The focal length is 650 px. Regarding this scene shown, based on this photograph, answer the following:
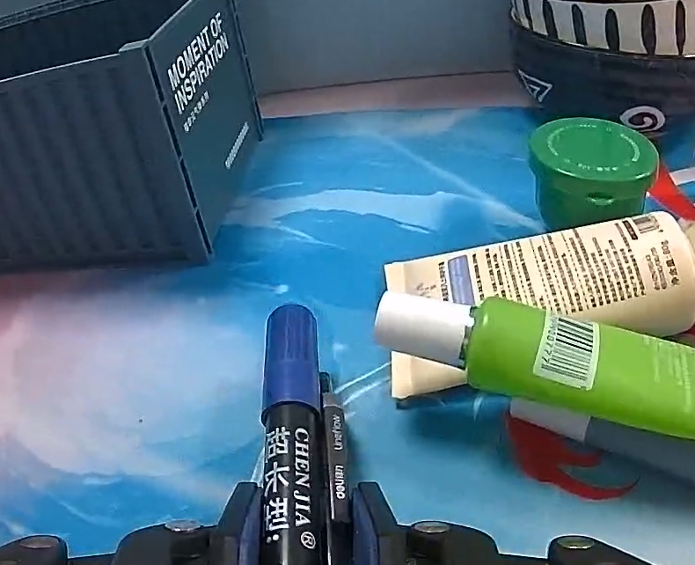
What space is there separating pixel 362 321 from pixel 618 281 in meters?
0.09

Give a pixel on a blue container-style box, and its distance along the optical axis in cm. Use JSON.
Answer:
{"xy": [45, 180], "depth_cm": 24.4}

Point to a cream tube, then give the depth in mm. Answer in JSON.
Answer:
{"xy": [573, 277], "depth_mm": 191}

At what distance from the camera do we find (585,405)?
153 mm

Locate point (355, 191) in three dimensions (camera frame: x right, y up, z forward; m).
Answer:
(0.004, 0.040, 0.291)

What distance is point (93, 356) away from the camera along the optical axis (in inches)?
9.06

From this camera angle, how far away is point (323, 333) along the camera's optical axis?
22.4 centimetres

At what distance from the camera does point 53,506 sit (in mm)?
180

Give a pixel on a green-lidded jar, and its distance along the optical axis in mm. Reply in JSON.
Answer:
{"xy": [590, 172], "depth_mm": 214}

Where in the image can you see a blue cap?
[292, 359]

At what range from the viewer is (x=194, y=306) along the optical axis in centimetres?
24.4

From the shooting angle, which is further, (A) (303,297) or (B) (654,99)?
(B) (654,99)

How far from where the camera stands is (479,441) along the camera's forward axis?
183 mm

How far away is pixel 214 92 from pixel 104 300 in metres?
0.10

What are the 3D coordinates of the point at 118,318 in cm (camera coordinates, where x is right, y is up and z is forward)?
(-8.9, -1.3, 24.5)

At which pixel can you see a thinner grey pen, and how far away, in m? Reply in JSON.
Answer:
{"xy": [337, 497], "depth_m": 0.128}

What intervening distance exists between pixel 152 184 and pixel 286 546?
166 mm

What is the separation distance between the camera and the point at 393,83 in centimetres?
38.2

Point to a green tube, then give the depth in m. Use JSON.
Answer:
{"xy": [661, 383], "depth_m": 0.151}

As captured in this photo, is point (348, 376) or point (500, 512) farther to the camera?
point (348, 376)

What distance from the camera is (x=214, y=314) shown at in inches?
9.42

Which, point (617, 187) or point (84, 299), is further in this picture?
point (84, 299)

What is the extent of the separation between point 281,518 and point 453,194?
0.627 ft
